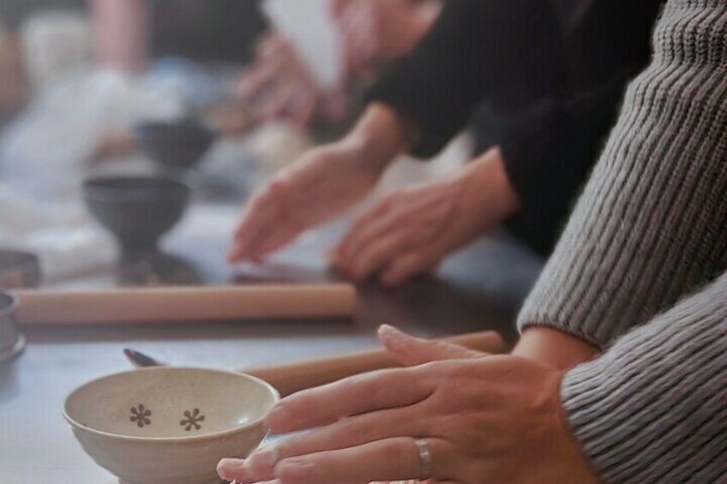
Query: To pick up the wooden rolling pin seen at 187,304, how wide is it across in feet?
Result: 0.1 feet
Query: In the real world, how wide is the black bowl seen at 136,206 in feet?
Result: 0.4 feet
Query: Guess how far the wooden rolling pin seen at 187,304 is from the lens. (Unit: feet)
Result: 4.9 feet
